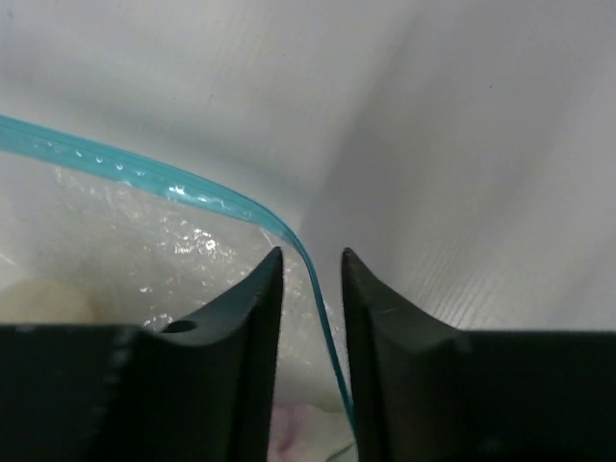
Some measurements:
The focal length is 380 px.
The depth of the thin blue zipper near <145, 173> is 18.1 centimetres.
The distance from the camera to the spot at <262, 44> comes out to 16.1 centimetres.
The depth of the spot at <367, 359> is 8.4 centimetres.
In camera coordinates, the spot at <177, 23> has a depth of 16.6 centimetres.
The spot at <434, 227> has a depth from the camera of 16.0 centimetres.
